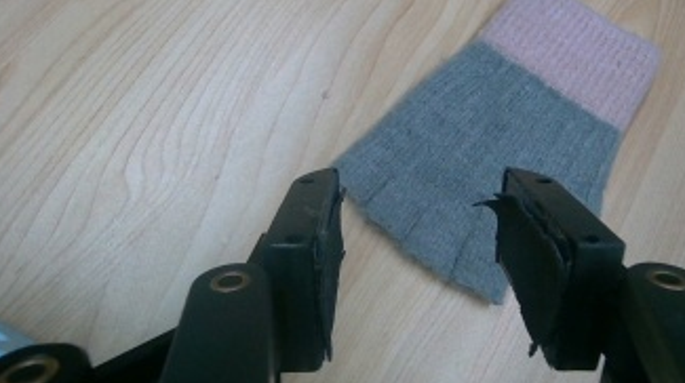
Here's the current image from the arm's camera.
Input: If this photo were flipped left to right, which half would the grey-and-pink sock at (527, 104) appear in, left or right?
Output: Left
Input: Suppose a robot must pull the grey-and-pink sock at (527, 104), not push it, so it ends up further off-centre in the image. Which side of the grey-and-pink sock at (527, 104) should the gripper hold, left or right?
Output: Right
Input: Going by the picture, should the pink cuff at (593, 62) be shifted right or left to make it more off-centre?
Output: Right
